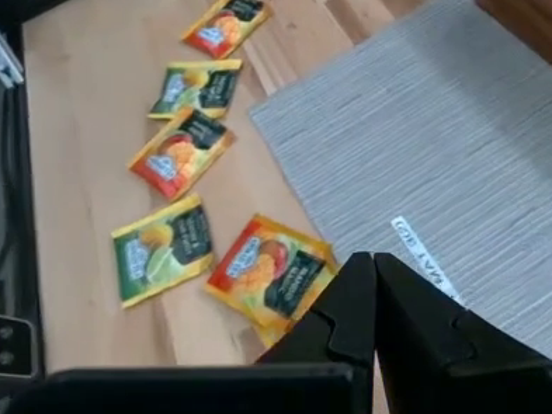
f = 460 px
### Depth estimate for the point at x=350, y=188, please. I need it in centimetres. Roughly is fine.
about 33 centimetres

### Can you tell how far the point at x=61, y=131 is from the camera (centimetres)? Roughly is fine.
about 47 centimetres

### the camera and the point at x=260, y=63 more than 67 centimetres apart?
no

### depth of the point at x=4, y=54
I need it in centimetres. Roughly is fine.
about 53 centimetres

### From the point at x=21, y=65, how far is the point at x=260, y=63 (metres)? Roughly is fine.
about 0.30 metres

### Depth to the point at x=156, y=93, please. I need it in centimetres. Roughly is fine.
about 45 centimetres

